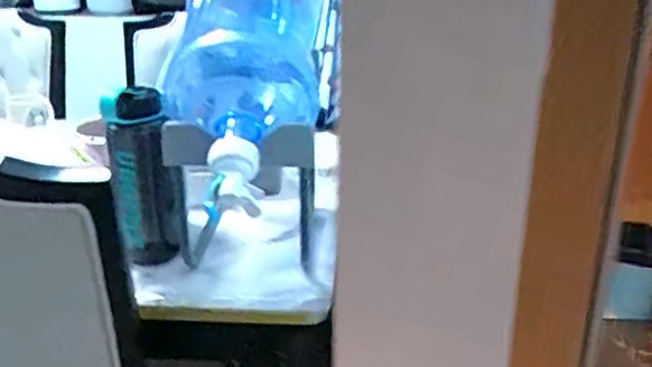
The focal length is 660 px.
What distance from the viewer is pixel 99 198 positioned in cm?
68.0

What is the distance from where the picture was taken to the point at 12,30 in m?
1.618

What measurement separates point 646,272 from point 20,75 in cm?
200.1

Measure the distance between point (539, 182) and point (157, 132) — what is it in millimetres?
530

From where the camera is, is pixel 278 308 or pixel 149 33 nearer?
pixel 278 308

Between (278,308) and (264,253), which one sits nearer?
(278,308)

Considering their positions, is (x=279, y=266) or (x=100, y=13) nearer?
(x=279, y=266)

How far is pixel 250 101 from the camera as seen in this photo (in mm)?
859

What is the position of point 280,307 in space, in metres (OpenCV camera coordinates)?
(-0.063, 0.171, 0.909)

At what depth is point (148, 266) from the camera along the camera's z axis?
93.1cm

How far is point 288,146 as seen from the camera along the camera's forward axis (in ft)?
2.807

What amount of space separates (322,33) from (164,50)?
386mm

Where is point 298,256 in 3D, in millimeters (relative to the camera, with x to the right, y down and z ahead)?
(-40, 106, 953)

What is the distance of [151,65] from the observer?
1554 millimetres

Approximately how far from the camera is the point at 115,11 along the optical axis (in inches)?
82.88

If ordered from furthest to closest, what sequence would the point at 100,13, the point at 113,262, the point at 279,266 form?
the point at 100,13 → the point at 279,266 → the point at 113,262

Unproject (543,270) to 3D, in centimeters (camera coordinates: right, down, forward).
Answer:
(19.1, 7.6, 57.7)

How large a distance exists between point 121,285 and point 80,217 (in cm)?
9.7

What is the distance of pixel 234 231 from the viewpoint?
3.470 ft

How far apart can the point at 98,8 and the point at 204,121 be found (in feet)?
4.534

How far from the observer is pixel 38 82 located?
1611 mm

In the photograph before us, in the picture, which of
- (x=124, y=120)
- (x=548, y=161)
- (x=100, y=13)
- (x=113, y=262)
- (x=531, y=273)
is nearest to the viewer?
(x=548, y=161)

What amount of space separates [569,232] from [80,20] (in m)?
2.003
